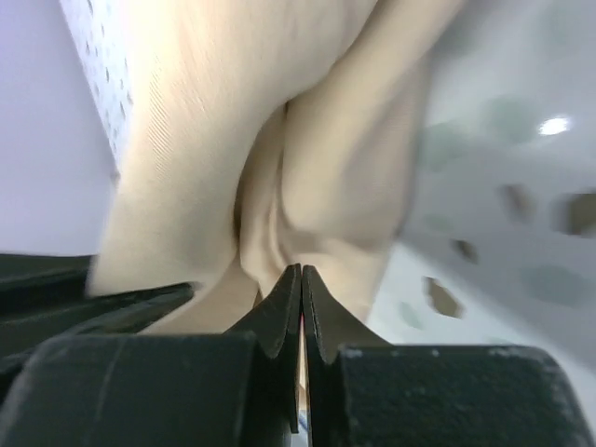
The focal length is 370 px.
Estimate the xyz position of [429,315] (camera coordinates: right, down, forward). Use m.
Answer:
(0.056, 0.039, 0.164)

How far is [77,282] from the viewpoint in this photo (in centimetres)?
13.1

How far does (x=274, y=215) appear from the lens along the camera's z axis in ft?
0.494

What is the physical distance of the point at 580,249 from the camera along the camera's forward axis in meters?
0.105

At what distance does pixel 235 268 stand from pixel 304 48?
0.351 ft

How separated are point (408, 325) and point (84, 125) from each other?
688 millimetres

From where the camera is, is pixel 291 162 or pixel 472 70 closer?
pixel 472 70

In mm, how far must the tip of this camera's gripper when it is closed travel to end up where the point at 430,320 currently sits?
65

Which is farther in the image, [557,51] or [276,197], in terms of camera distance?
[276,197]

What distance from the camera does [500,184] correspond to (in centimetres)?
11.6

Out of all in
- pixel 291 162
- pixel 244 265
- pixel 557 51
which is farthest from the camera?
pixel 244 265

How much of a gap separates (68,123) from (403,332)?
68.6cm

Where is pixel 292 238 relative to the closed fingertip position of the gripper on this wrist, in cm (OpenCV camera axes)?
(-0.4, -1.4, 0.6)

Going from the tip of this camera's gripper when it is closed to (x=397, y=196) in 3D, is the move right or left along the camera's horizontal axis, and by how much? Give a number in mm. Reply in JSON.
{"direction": "right", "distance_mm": 38}

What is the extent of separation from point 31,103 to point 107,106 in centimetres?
16.3

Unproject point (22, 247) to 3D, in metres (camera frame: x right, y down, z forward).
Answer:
(-0.528, 0.034, 0.676)

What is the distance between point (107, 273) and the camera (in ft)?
0.438

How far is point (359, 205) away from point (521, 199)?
0.180ft

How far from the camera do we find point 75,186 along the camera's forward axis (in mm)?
684

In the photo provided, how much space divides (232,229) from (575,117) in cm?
12.3

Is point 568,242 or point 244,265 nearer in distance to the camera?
point 568,242

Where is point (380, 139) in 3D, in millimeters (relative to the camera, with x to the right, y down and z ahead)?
(25, -31, 124)

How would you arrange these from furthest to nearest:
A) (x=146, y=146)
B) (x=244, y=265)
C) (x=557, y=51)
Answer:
1. (x=244, y=265)
2. (x=146, y=146)
3. (x=557, y=51)

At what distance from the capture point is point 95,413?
0.097ft

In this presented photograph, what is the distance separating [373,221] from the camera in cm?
15.1

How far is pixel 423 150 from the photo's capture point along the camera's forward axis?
0.134 m

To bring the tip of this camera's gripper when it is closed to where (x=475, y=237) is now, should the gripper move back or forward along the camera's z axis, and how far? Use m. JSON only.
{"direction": "back", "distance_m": 0.018}
